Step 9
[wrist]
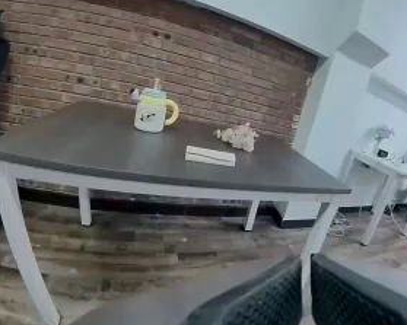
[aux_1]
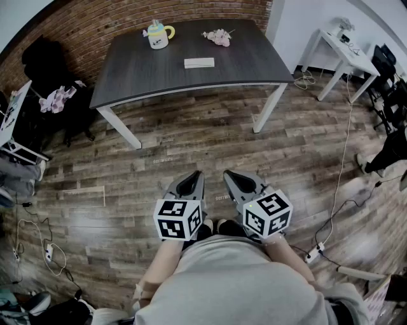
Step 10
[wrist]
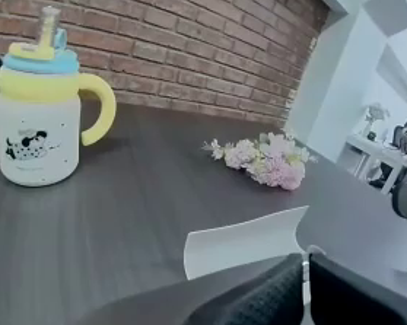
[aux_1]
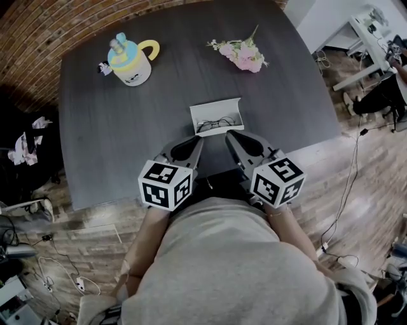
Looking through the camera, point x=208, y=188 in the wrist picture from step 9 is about 0.6 m away.
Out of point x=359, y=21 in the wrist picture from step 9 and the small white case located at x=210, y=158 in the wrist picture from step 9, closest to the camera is the small white case located at x=210, y=158 in the wrist picture from step 9.
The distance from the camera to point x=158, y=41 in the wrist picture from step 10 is 0.7 m.
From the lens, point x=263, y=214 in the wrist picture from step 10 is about 0.3 m away.
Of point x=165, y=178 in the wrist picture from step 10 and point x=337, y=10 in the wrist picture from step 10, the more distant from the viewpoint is point x=337, y=10 in the wrist picture from step 10.
